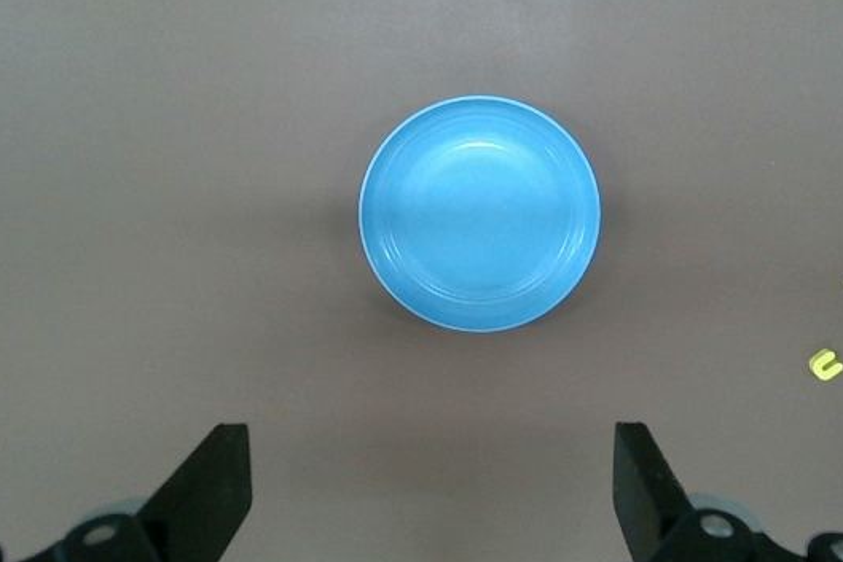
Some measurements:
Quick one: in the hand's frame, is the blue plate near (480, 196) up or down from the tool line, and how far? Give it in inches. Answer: 1.4 up
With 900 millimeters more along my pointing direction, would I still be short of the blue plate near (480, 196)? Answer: No
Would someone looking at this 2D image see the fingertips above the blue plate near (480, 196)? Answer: No
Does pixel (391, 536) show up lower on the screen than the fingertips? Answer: Yes
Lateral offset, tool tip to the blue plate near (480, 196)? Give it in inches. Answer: 0.6 to the right
